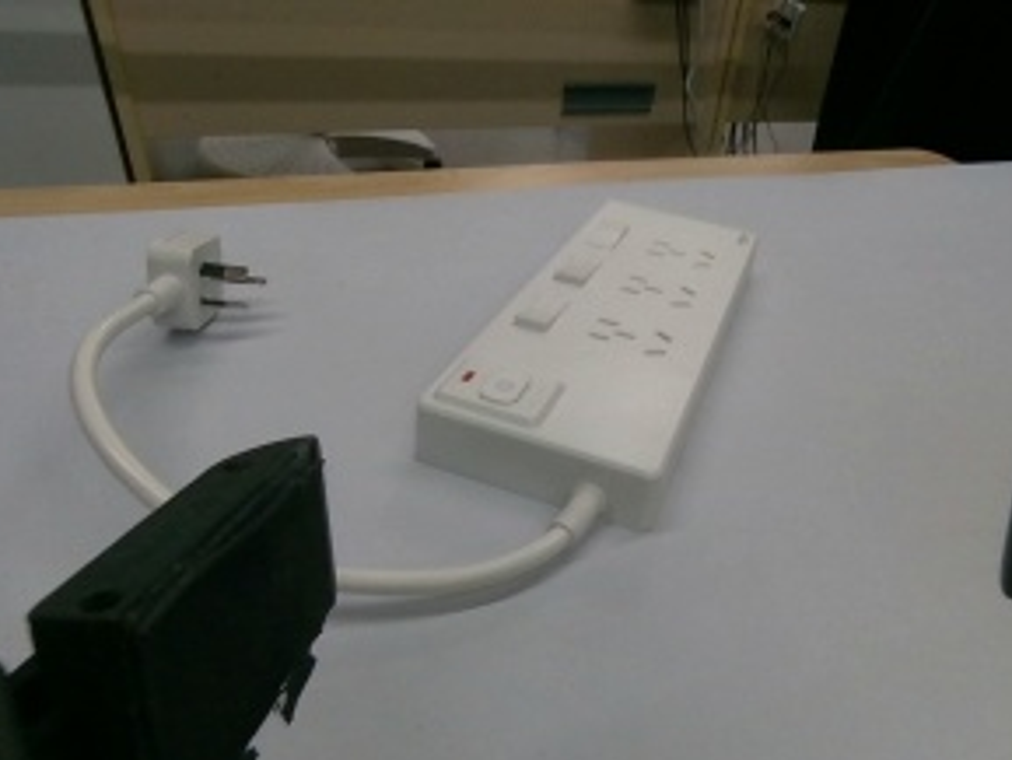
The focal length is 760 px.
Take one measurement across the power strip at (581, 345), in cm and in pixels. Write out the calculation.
Physical size ≈ 8.4 cm
Edge pixels: (500, 315), (697, 388)
Size in the image = sqrt((697 - 500)^2 + (388 - 315)^2) = 210 px
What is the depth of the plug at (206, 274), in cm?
30.6
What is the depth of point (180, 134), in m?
1.323
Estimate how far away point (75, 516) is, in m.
0.232
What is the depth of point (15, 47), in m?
1.138
